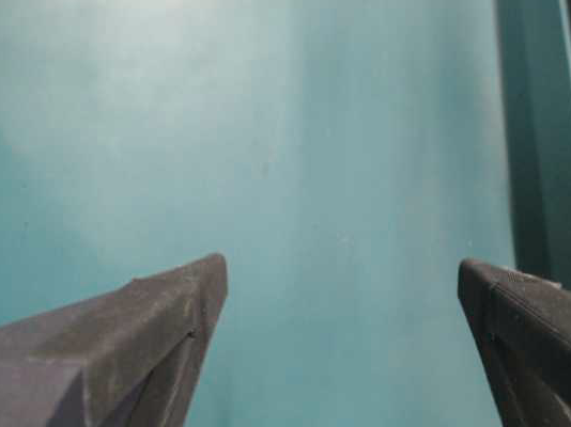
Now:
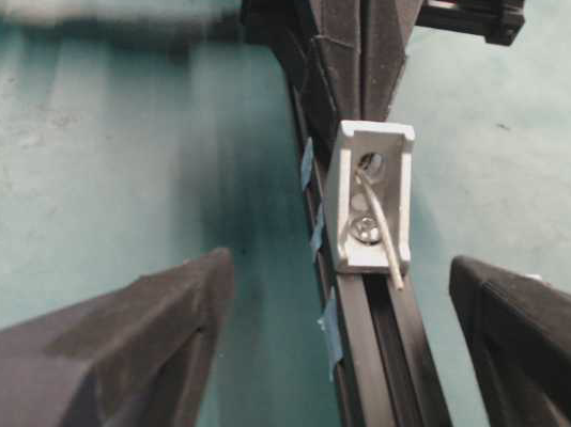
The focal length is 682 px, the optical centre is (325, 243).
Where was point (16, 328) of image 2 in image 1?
on the gripper
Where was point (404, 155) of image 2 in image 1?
out of view
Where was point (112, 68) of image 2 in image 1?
out of view
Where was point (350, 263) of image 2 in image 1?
out of view
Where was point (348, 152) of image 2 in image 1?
out of view
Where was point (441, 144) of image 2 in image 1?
out of view
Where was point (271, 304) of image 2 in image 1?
[543, 138]
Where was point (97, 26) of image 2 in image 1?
out of view
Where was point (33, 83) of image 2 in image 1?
out of view
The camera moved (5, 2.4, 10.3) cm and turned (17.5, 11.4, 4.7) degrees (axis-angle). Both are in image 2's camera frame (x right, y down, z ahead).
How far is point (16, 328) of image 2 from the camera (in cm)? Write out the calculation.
Same point in image 1: it moves with the camera, so can't triangulate
Depth by eye ≈ 10.6 cm
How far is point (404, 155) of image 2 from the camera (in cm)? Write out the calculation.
Same point in image 1: out of view, so can't triangulate
Depth by eye ≈ 17.7 cm
